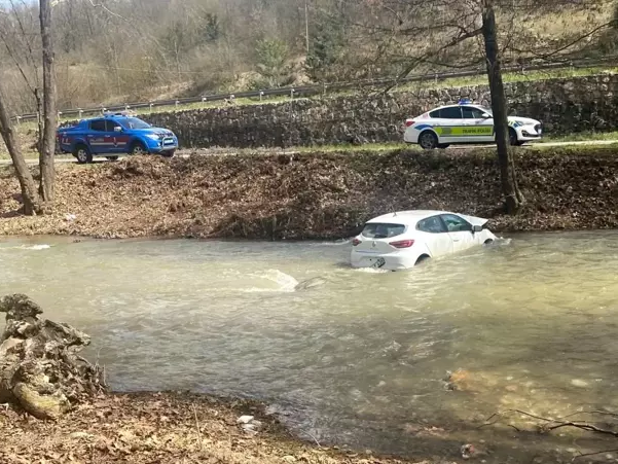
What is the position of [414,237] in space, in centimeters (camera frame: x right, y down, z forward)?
(220, 11, 1337)

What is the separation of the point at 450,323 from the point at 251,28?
55867 millimetres

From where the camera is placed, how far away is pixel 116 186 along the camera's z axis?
26.1 meters

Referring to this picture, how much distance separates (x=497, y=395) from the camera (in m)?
6.98

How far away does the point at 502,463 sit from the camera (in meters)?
5.48

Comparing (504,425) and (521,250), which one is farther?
(521,250)

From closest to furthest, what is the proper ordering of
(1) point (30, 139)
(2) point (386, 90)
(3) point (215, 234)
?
(2) point (386, 90), (3) point (215, 234), (1) point (30, 139)

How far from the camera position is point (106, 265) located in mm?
17180

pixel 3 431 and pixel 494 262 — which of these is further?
pixel 494 262

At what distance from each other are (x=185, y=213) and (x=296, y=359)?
15.2 m

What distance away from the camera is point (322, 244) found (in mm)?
18826

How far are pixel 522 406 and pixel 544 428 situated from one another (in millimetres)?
577

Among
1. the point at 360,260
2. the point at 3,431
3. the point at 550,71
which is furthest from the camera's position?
the point at 550,71

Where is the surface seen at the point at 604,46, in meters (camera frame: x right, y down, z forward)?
(7.35, -4.61, 16.03)

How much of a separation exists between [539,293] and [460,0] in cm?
844

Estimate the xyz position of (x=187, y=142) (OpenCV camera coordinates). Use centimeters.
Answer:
(-720, -531, 3833)

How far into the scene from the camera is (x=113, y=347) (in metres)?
9.88

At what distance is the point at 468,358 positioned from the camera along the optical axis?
8.27 metres

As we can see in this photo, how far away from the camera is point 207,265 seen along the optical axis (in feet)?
54.4

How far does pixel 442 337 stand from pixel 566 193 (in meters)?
11.1

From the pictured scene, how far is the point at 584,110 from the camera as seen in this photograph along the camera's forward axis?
2573cm

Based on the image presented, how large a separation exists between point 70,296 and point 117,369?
557cm
